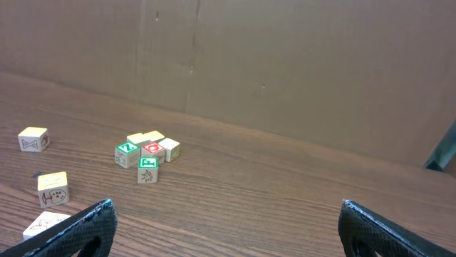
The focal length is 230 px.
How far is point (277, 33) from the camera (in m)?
0.539
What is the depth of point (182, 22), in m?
0.561
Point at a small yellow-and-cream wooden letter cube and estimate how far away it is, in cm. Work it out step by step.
Location: (53, 183)
Opposite edges: (50, 174), (56, 205)
Size in the image = √((56 − 50)² + (205 − 174)²) = 32 px
True size ≈ 4.1 cm
Depth = focal length × true size / size in the image = 230 × 4.1 / 32 = 29.5 cm
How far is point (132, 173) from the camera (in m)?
0.384
